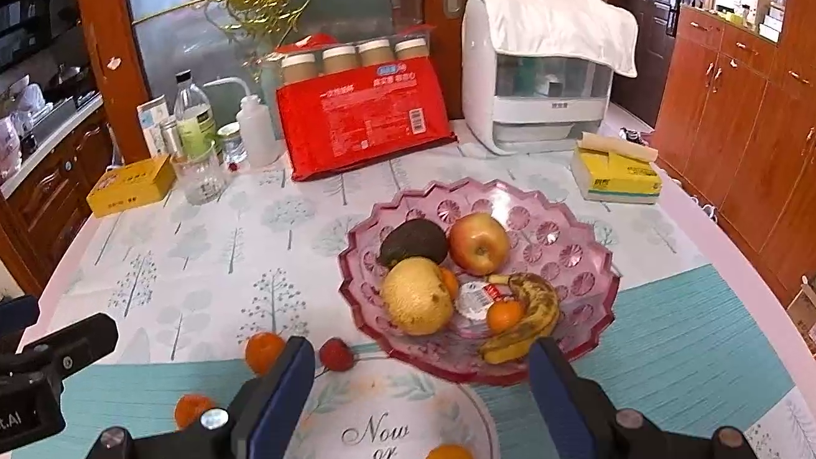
the red-yellow apple located at [479, 241] camera range - 0.39 m
the dark avocado located at [417, 238] camera range - 0.38 m
the pink fruit plate located at [555, 247] camera range - 0.42 m
grip width for the red-yellow apple located at [479, 241] - 0.07 m
